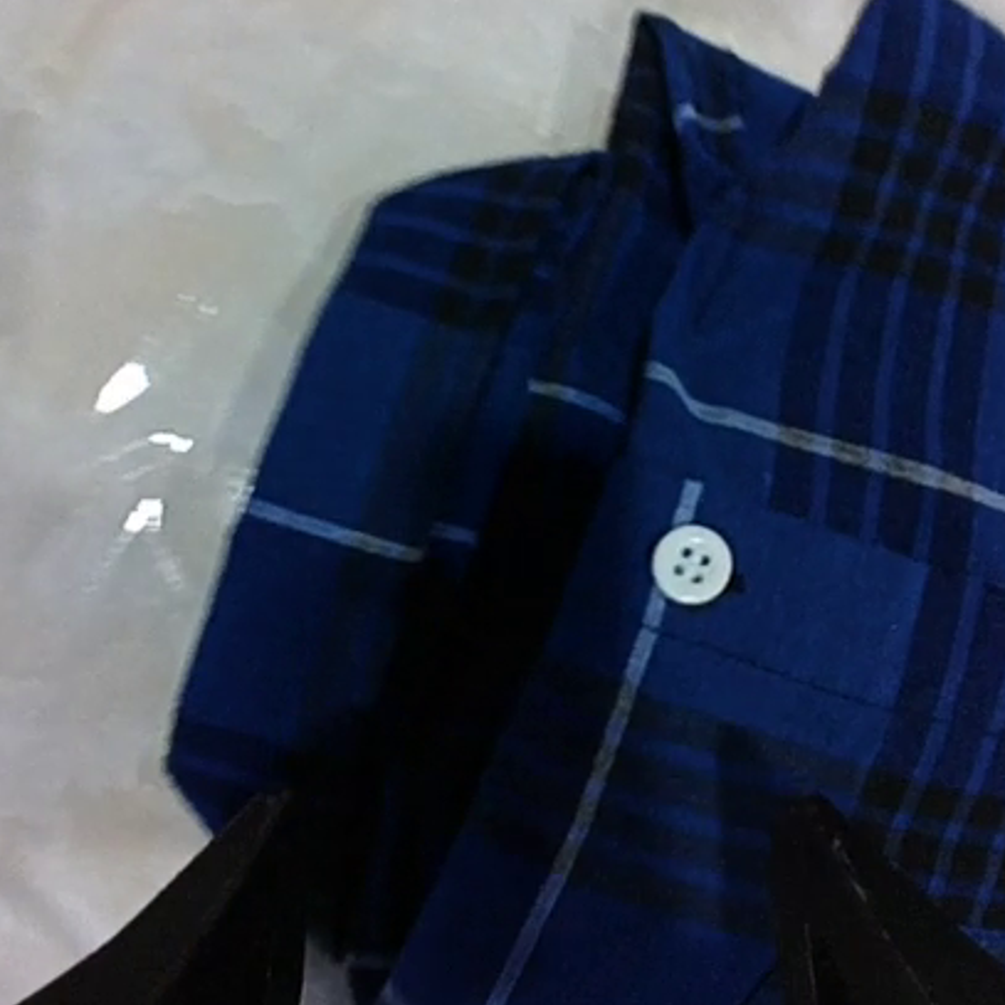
width of the small white button located at (695, 566) - 13 millimeters.
range the small white button located at (695, 566) to the plaid shirt located at (934, 332) - 63 millimeters.
camera-to-small white button located at (695, 566) distance - 133 millimeters.
